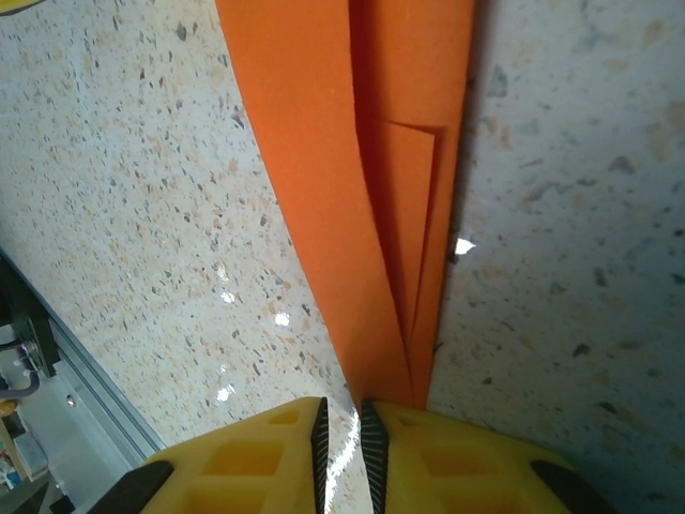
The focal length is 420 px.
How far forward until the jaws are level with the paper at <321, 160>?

Something like 0.2 in.

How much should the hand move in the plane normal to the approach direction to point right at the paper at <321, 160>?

Move 0.2 in to the left and 2.2 in up.

